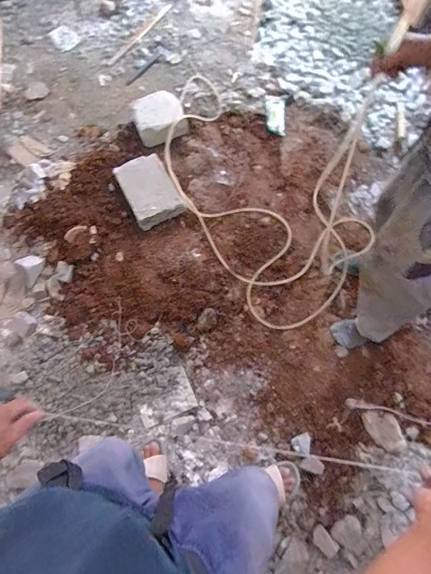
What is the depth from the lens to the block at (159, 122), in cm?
163.9
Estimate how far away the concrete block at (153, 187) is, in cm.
151.7
